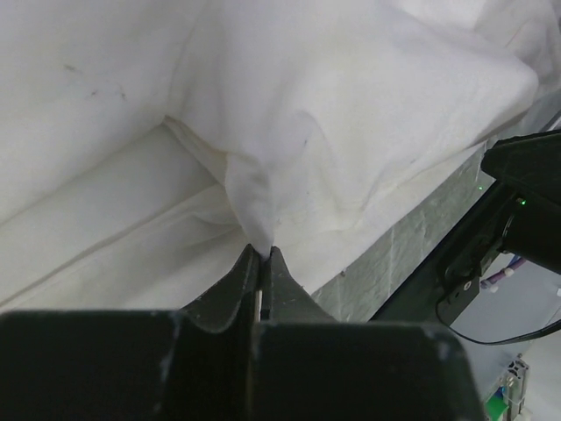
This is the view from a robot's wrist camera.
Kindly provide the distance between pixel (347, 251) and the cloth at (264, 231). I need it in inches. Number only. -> 3.0
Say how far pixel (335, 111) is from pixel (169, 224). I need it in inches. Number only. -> 3.4
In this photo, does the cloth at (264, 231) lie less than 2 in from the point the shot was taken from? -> no
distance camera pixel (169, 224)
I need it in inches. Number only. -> 5.6
